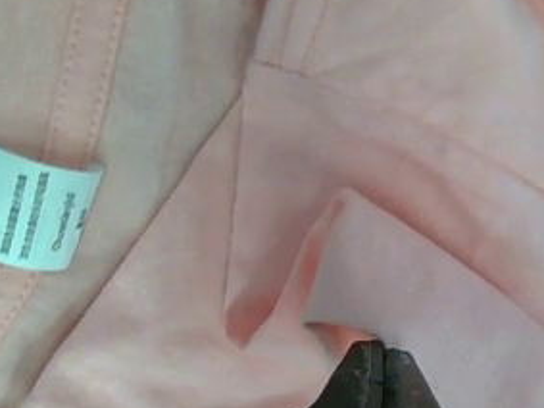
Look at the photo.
Question: What distance separates the spot at column 445, row 101 from the camera?
Answer: about 175mm

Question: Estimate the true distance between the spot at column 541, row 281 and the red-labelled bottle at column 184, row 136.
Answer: can't see any red-labelled bottle

Question: The white label at column 12, row 212 and the spot at column 535, row 378: distance?
Answer: about 143mm

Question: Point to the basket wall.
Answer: not in view

Question: For this image, is the spot at column 258, row 264 less than 300mm away from the camera? Return a boolean.
Answer: true

